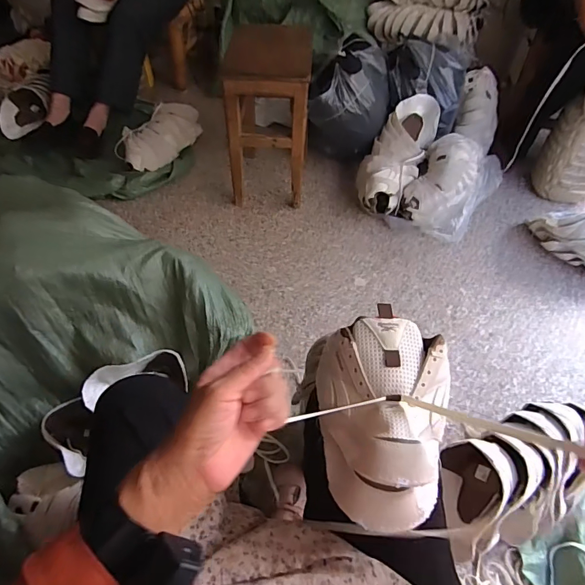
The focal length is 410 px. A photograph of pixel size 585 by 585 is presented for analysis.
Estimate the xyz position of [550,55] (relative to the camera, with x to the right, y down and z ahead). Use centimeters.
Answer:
(91.2, -83.5, 149.2)

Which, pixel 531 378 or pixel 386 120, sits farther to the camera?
pixel 386 120

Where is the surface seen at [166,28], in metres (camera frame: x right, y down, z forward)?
(-0.486, -1.018, 1.597)

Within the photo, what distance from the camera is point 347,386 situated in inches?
16.98

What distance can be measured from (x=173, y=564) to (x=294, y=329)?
802 mm

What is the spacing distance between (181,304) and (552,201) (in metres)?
1.29

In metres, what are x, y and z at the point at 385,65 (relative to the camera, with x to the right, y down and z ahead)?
(0.303, -0.739, 1.362)

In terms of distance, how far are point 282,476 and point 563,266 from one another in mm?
1024

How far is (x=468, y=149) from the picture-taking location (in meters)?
1.31

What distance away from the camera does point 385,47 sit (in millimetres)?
1621

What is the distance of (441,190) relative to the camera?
4.079 ft

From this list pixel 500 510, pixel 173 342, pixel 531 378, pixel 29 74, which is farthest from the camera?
pixel 29 74

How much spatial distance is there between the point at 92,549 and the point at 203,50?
1992mm

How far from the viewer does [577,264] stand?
1.20 metres

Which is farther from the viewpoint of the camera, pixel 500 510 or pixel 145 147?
pixel 145 147

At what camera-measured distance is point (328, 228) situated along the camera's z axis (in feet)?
4.19

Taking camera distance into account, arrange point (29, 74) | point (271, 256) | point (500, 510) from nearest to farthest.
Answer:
point (500, 510) → point (271, 256) → point (29, 74)

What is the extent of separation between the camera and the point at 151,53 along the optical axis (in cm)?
157.3

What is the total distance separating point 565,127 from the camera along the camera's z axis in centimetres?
128.8

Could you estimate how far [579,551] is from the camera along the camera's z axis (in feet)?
2.35

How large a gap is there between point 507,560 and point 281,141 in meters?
1.08

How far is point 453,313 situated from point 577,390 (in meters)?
0.32

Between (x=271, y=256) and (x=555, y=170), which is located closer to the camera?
(x=271, y=256)
